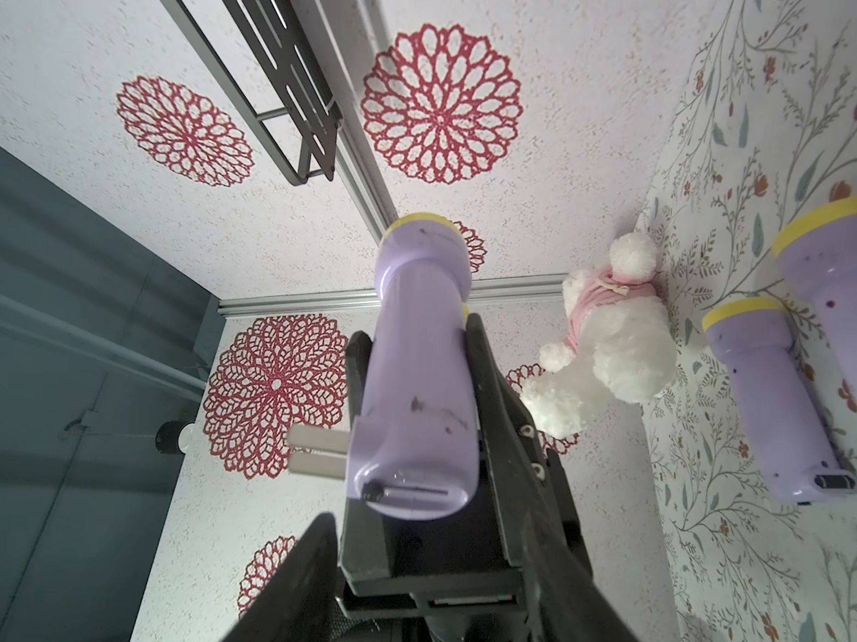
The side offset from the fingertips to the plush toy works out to 18 centimeters to the right.
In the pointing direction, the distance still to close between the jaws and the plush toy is 25 centimeters.
